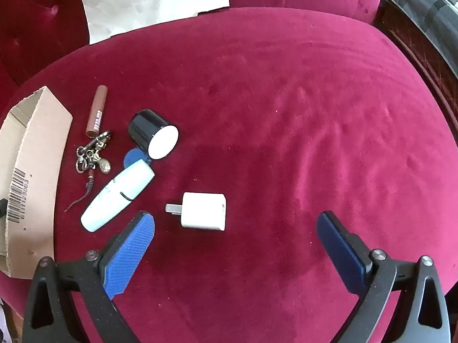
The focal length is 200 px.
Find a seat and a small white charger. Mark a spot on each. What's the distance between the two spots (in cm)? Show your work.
Seat: pixel (289, 125), depth ≈ 19.1 cm
Small white charger: pixel (205, 211), depth ≈ 13.4 cm
Difference across the image ≈ 10.1 cm
Depth difference = 19.1 - 13.4 = 5.7 cm
Distance = √(difference across the image² + depth difference²) = √(10.1² + 5.7²) = 11.6 cm
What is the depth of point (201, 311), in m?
0.122
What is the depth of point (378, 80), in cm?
22.6
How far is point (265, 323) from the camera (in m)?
0.118
